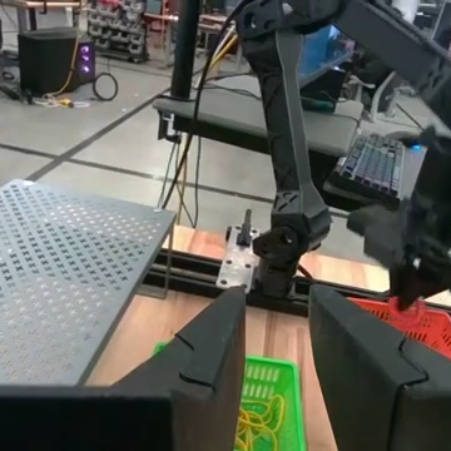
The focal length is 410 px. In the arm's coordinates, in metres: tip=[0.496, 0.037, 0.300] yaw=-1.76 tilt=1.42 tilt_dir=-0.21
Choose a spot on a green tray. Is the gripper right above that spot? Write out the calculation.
Green tray: pixel (271, 373)
Going straight down, the gripper lands: below the picture
Offset right in the picture ≈ 0.060 m
Offset up in the picture ≈ 0.220 m
Picture right, in the arm's axes = (cos(yaw), sin(yaw)) = (cos(-1.76), sin(-1.76)) = (-0.188, -0.982)
Picture up, in the arm's axes = (-sin(yaw), cos(yaw)) = (0.982, -0.188)
Move = offset right × picture right + offset up × picture up = 0.060 × (-0.188, -0.982) + 0.220 × (0.982, -0.188) = (0.205, -0.100) m
Goal = tip + move = (0.496, 0.037) + (0.205, -0.100) = (0.701, -0.063) m
Length of the move = √(0.205² + (-0.100)²) = 0.228 m
Lined up (within 0.02 m)? 0.228 ≥ 0.02, so no
